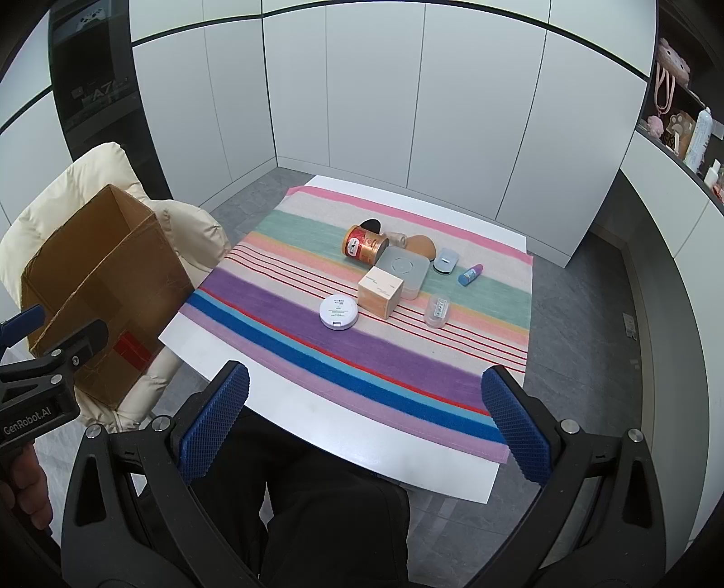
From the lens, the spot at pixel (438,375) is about 0.353 m away.
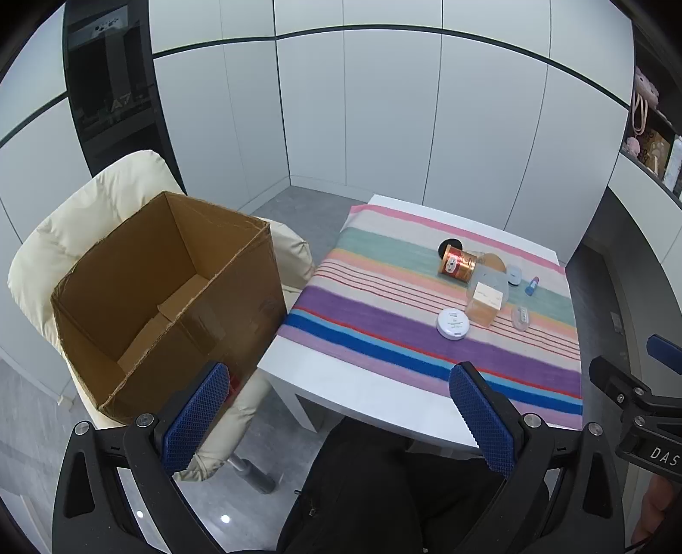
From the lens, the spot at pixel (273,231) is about 0.478 m away.
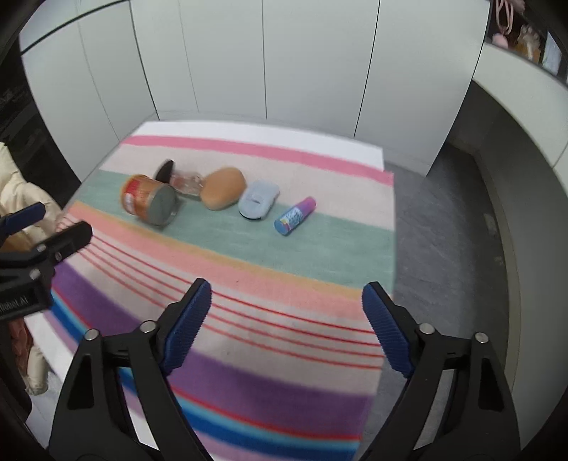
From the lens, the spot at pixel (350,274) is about 0.223 m away.
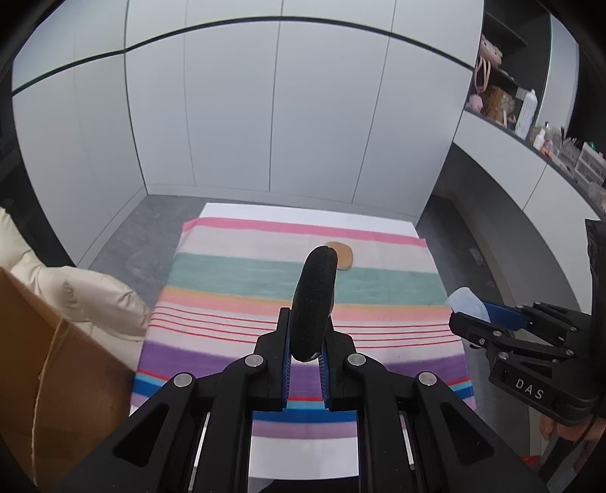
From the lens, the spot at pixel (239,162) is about 1.148 m away.
